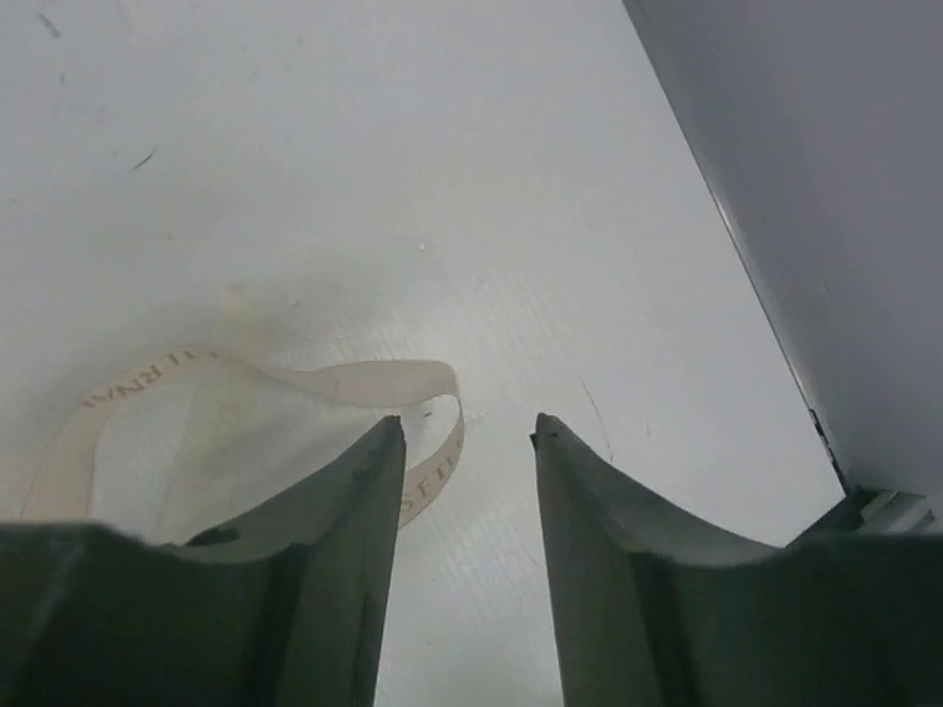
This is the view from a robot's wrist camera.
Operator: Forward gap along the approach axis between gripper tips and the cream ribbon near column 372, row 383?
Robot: ~8.6 cm
